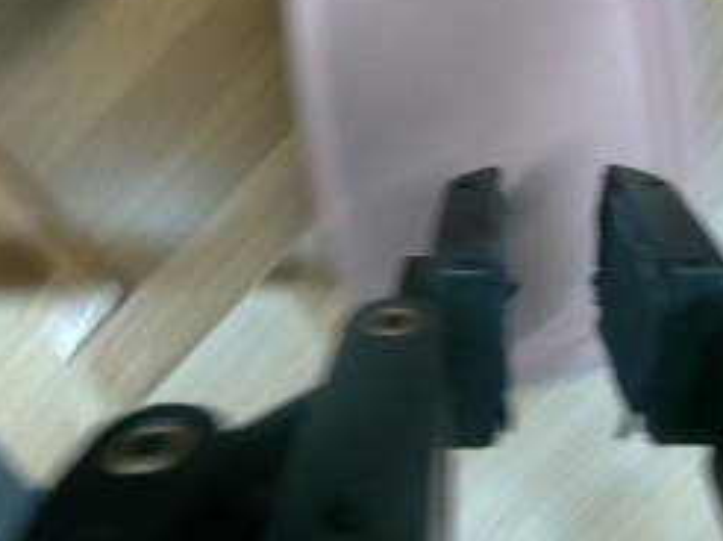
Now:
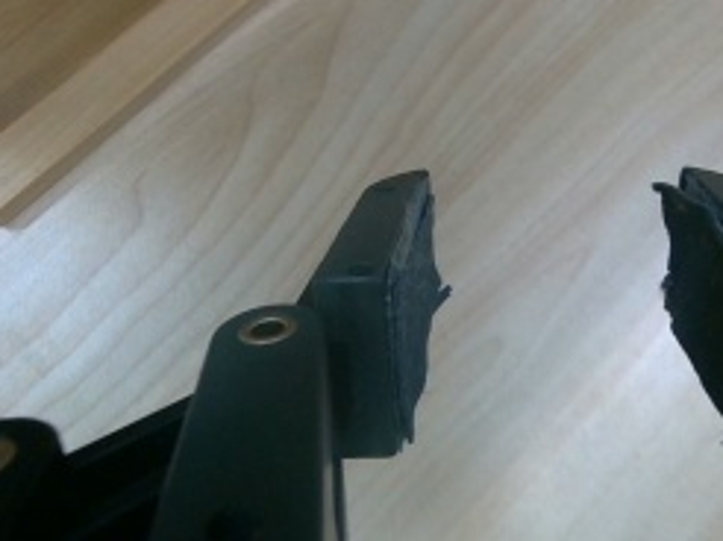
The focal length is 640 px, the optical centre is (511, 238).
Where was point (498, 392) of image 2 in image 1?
[643, 450]
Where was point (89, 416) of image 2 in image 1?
hidden
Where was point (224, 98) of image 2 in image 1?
hidden
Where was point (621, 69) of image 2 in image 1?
out of view
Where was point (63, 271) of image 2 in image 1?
hidden
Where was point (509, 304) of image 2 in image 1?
hidden
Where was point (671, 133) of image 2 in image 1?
out of view
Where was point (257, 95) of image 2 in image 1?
hidden
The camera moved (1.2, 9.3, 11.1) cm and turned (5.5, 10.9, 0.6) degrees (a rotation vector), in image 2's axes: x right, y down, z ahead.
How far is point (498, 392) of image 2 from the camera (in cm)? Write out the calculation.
Match in image 1: (643, 450)
Lens distortion: small
With the camera's turn undone = (643, 450) rotated by (-5.5, -10.9, -0.6) degrees = (524, 515)
Disparity in y = 515 - 392 = 123 px
Pixels from centre = 515 - 238 = 277 px
Depth = (focal length * move down - pixels from centre * move ahead) / disparity = (640 * 9.3 - 277 * 11.1) / 123 = (5952 - 3074.7) / 123 = 2877.3 / 123 = 23.4 cm
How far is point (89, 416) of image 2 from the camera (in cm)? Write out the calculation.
Match in image 1: hidden, so can't triangulate
Estimated depth ≈ 21.0 cm
